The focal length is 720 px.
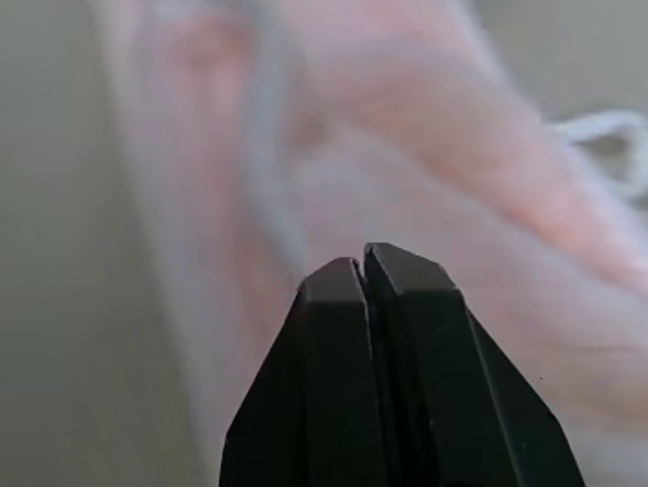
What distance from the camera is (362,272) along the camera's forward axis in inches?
3.71

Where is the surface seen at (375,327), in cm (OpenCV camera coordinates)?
(0.5, 0.9, 7.8)

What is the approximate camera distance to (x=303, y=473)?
0.06m

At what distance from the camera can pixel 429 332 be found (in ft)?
0.23

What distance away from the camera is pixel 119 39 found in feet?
0.63

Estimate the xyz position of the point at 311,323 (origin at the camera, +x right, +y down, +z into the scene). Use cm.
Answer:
(-0.1, 0.8, 7.3)

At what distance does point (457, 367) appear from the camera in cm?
6.8

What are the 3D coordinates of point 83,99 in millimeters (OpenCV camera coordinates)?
(-64, -39, 189)

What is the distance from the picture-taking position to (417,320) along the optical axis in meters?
0.07

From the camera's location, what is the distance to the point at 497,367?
7.0 centimetres

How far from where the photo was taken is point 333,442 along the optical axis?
62mm

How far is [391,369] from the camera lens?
0.07 meters
